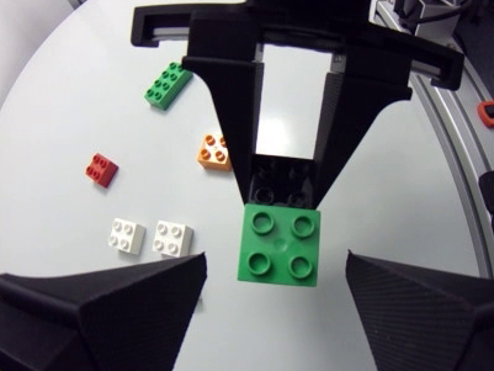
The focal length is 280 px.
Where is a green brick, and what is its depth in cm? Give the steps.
Pixel: (280, 239)
Endpoints: (242, 241), (318, 249)
Size in the image = √((318 - 242)² + (249 - 241)²) = 76 px
True size ≈ 3.0 cm
Depth = focal length · true size / size in the image = 280 · 3.0 / 76 = 11.1 cm
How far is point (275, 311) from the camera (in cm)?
23.4
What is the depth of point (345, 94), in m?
0.106
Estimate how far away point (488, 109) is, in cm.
21.8
